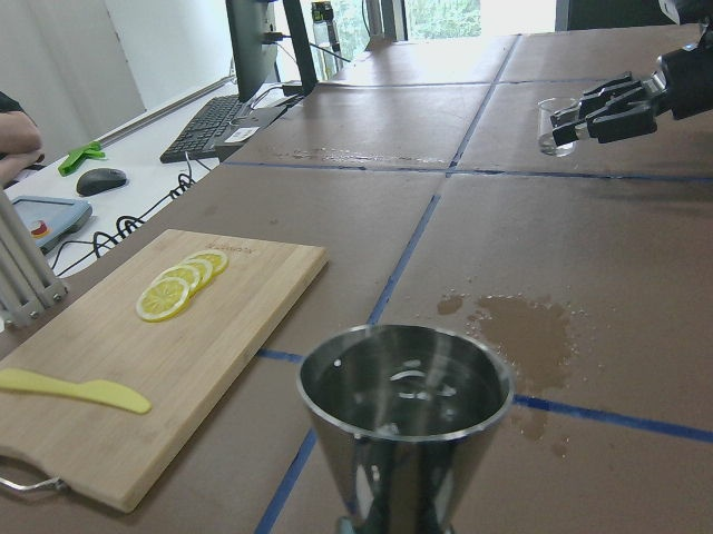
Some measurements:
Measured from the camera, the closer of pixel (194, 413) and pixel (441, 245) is pixel (194, 413).
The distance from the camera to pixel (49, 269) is 0.58 meters.
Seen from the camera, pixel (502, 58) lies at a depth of 1.16 meters.
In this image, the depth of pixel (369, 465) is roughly 0.17 meters.
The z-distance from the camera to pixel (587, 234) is 0.57 meters.
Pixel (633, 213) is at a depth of 0.59 meters.
